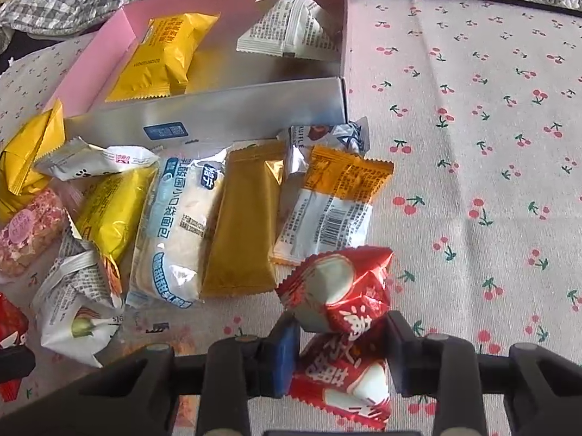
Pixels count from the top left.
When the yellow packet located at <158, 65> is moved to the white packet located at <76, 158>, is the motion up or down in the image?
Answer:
Down.
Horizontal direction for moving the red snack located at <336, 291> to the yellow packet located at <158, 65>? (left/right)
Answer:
Left.
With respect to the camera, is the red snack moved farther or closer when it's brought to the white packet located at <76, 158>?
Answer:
Farther.
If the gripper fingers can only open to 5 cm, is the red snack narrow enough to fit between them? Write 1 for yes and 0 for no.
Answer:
1
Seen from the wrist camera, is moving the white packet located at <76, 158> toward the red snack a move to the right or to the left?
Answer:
Right.
